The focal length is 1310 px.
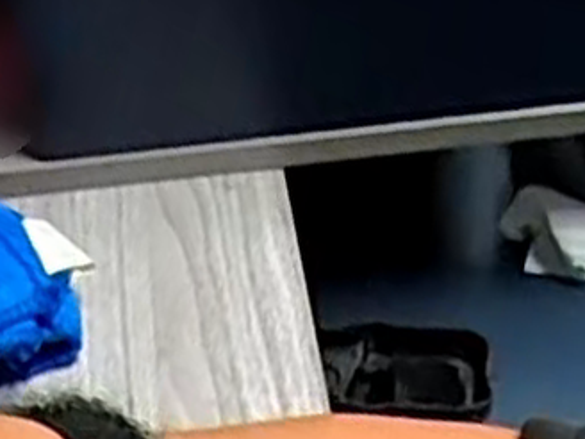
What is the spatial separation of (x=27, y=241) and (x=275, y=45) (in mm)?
271

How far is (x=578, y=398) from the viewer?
2.039 feet

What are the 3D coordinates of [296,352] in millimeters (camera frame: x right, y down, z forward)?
(2, 51, 513)

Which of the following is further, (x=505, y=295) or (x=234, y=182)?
(x=505, y=295)

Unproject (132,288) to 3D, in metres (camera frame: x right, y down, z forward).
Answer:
(-0.066, 0.028, 0.547)

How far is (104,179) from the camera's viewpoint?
602 mm

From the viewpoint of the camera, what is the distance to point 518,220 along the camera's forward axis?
0.681 m

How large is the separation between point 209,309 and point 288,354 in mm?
41

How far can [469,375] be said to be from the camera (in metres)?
0.623

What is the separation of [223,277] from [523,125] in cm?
16.0

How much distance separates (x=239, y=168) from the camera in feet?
1.988

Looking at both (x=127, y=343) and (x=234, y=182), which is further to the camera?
(x=234, y=182)

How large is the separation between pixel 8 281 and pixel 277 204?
0.452 ft

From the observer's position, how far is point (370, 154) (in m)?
0.609

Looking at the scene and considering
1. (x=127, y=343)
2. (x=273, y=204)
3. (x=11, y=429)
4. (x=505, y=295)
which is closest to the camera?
(x=11, y=429)

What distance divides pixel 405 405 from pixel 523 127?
0.458 feet

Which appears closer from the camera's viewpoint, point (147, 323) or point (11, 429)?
point (11, 429)

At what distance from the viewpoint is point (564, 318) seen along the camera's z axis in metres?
0.666

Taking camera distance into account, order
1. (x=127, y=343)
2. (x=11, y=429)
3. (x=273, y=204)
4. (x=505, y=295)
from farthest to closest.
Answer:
(x=505, y=295)
(x=273, y=204)
(x=127, y=343)
(x=11, y=429)

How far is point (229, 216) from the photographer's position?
58.0 cm

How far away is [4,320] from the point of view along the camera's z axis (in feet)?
1.593

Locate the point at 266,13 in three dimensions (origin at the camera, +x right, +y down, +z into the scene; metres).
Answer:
(-0.014, -0.114, 0.722)

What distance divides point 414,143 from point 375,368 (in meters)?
0.109
